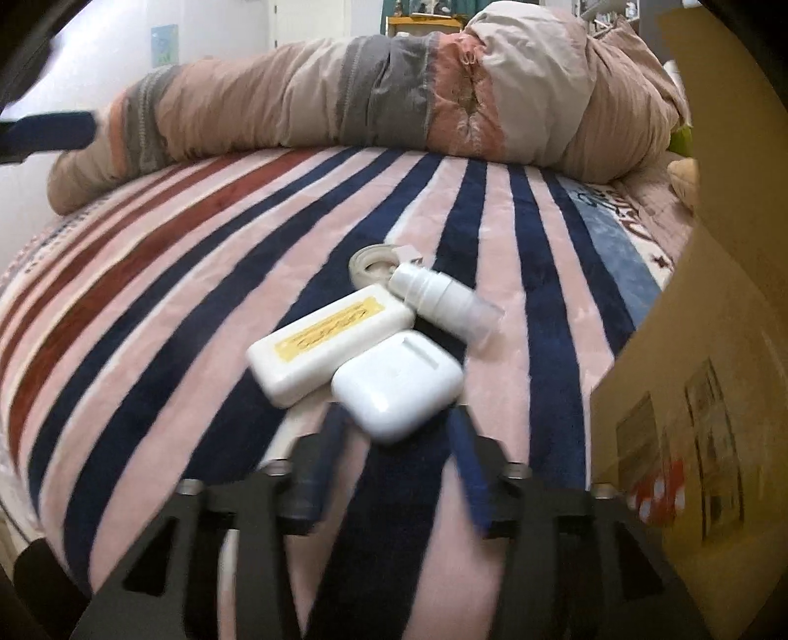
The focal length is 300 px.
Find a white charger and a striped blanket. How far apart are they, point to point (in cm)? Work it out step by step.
White charger: at (392, 387), depth ≈ 12.2 cm
Striped blanket: at (272, 230), depth ≈ 24.3 cm
Offset across the image ≈ 15.8 cm
Depth offset = 24.3 - 12.2 = 12.1 cm
Straight-line distance = √(offset across the image² + depth offset²) = √(15.8² + 12.1²) = 19.9 cm
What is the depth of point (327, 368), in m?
0.133
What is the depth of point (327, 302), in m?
0.179
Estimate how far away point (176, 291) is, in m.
0.183
